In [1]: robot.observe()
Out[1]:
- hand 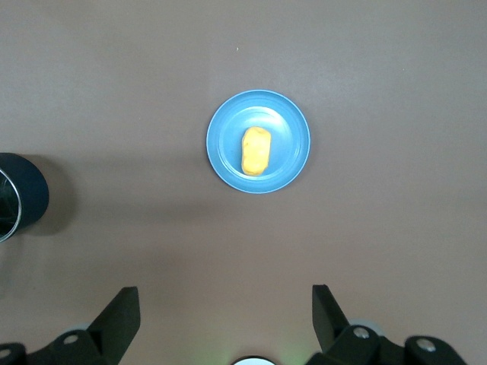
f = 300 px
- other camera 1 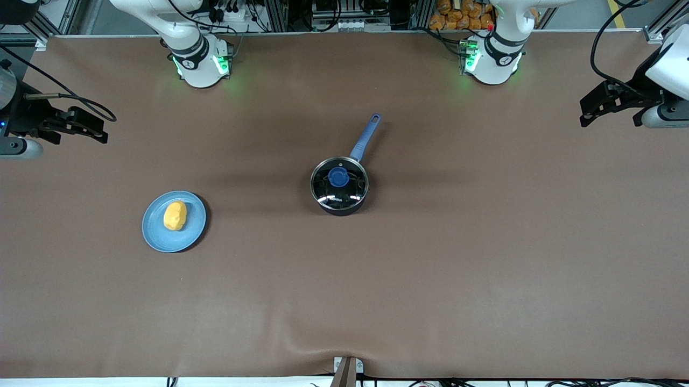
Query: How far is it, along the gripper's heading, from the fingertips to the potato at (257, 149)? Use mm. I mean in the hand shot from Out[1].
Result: 388 mm
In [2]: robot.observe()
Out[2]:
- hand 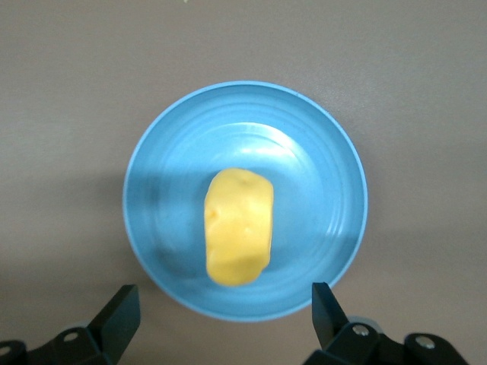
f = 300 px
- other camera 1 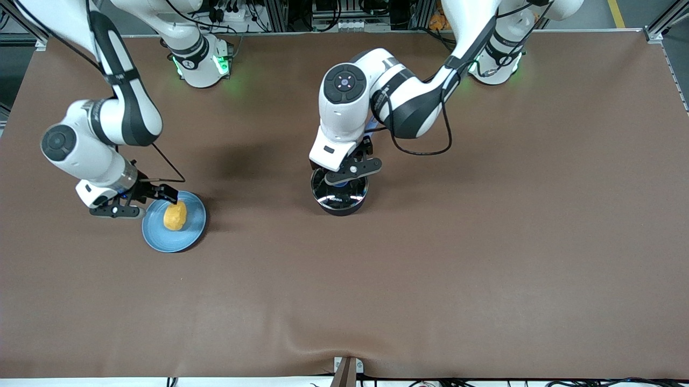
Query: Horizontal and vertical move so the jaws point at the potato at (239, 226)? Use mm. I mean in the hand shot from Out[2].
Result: 7 mm to the right / 22 mm up
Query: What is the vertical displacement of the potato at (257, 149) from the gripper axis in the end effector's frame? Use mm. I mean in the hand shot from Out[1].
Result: 78 mm up
